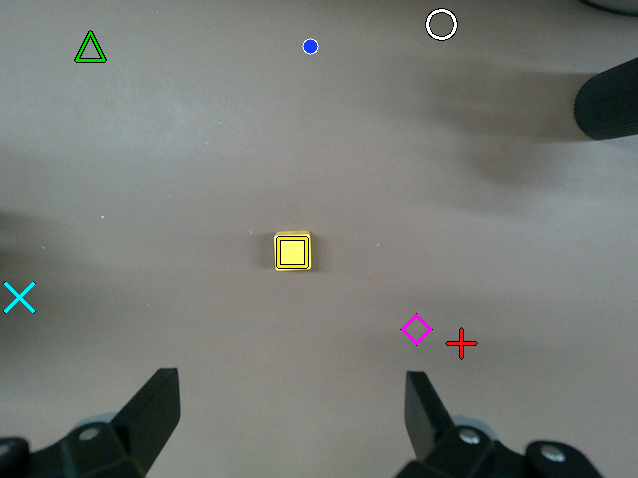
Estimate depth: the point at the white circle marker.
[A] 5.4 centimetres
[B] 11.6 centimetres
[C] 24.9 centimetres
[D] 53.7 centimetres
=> D
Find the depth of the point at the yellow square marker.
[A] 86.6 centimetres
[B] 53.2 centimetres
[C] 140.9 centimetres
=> B
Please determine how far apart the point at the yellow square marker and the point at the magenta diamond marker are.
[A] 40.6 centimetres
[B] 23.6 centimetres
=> B
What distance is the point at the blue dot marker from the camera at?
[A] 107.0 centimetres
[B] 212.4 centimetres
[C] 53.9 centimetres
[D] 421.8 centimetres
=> C
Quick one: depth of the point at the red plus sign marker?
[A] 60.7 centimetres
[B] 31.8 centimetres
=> A
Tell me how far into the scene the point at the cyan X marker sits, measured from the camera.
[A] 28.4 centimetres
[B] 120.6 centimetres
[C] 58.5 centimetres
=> C
